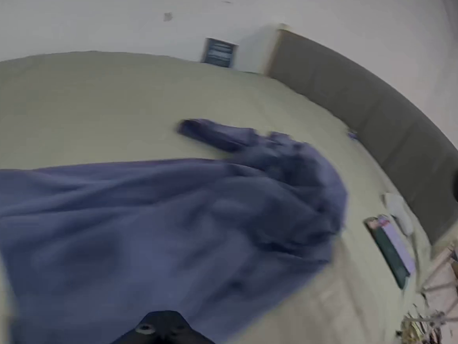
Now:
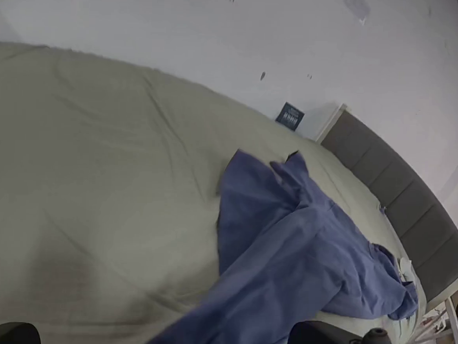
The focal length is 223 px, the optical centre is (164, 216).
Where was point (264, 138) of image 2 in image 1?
[144, 85]
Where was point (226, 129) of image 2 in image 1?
[74, 94]
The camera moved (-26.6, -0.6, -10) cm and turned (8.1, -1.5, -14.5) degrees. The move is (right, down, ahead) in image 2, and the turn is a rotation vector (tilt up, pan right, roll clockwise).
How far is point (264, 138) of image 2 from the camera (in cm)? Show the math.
In image 1: (144, 85)
Lens distortion: too large to triangulate
Depth by eye: about 60.9 cm
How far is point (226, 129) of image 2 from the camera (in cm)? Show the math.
In image 1: (74, 94)
Lens distortion: too large to triangulate
Depth by eye: about 52.0 cm
